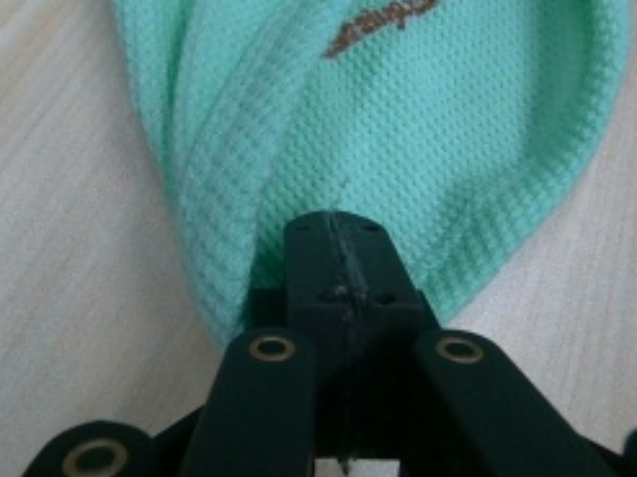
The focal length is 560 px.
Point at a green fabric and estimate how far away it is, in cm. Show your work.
Position in the image: (377, 55)
Edge pixels: (145, 128), (602, 128)
Span in pixels = 602 − 145 = 457 px
Physical span ≈ 10.1 cm
Distance from the camera = focal length × physical span / span in pixels = 560 × 10.1 / 457 = 12.4 cm
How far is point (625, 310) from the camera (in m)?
0.122
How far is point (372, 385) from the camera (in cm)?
7.5
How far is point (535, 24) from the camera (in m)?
0.138
